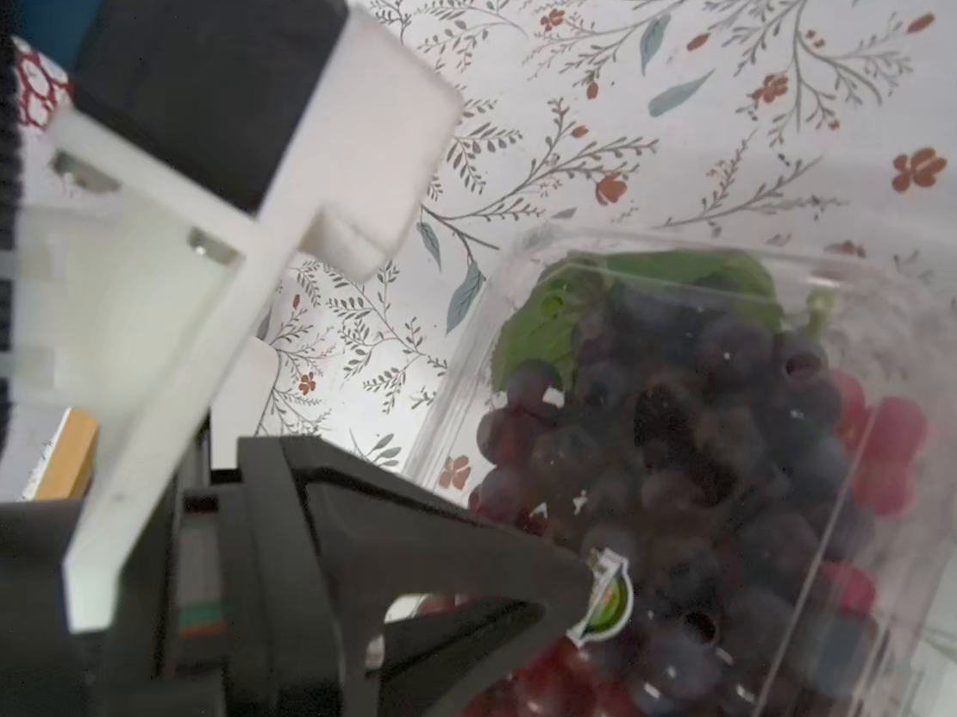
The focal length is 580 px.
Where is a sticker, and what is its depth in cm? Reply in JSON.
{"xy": [609, 592], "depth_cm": 14.9}
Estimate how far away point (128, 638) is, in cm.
7.3
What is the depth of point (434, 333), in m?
0.32
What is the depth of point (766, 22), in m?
0.27
